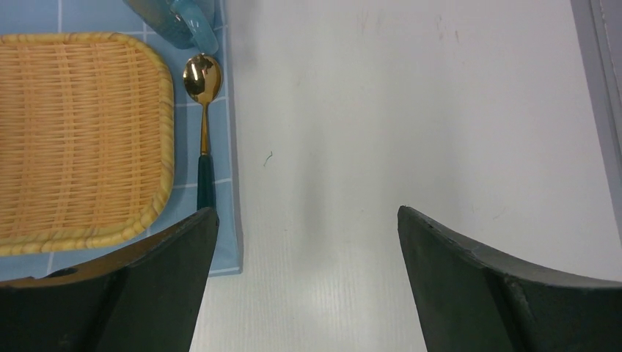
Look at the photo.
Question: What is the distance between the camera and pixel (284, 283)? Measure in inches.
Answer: 11.5in.

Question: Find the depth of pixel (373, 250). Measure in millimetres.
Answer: 304mm.

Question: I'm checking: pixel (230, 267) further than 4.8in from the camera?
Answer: Yes.

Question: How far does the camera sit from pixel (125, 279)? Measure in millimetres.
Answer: 76mm.

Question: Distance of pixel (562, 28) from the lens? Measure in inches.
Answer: 14.6in.

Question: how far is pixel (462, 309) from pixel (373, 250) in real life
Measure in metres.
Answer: 0.221m.

